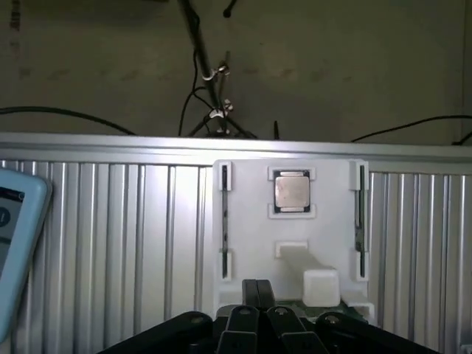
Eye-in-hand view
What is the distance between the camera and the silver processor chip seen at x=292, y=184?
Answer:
35.6 centimeters
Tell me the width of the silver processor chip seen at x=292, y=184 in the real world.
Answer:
4.2 centimeters
